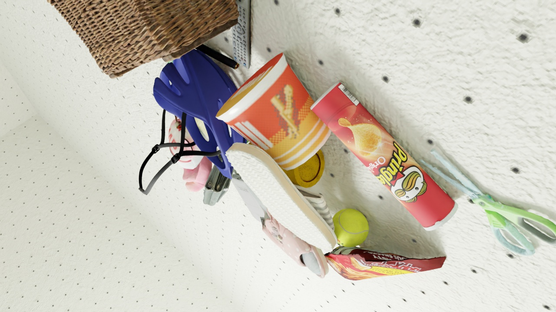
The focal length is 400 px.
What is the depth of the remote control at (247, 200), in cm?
98.0
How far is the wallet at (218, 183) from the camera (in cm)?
94.1
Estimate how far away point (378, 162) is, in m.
0.479
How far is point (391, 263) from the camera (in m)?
0.638
